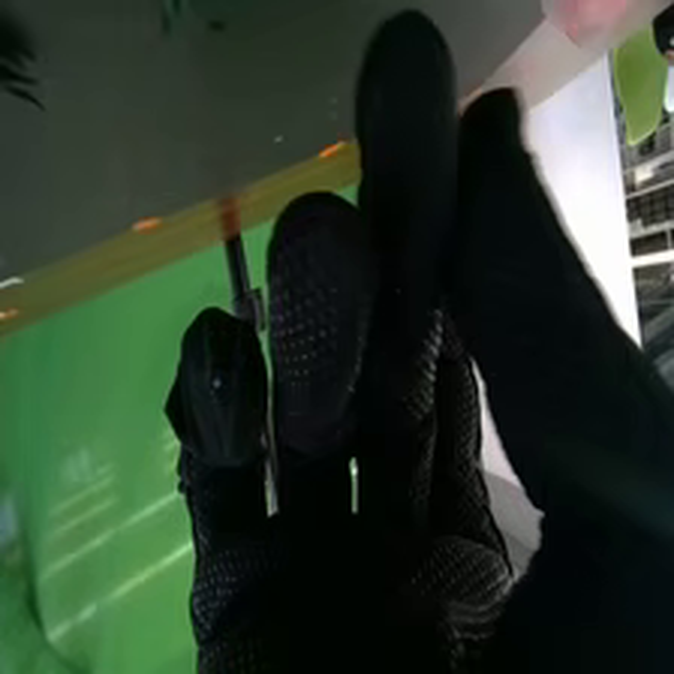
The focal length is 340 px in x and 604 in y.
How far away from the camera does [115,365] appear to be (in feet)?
3.522

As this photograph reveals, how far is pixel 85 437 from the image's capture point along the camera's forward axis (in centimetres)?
107.1

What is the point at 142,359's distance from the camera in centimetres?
108.5

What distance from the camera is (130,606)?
3.586 feet

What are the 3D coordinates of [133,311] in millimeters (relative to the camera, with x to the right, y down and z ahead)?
(-657, -41, 1075)

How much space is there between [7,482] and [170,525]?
47.4cm

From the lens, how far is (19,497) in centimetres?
104.1

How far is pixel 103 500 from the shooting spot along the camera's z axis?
1.086 metres

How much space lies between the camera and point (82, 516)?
3.536 ft

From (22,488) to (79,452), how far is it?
0.166m

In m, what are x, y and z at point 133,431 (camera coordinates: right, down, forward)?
(-0.667, 0.177, 1.090)

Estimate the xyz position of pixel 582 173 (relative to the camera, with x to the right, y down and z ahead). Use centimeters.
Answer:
(149.8, -56.2, 208.6)

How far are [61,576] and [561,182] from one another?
2631mm

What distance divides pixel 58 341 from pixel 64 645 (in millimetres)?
543

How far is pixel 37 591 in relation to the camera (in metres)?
1.059

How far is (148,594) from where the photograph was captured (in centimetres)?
109.9

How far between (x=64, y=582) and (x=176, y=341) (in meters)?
0.551

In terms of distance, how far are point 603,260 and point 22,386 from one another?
2.875 m
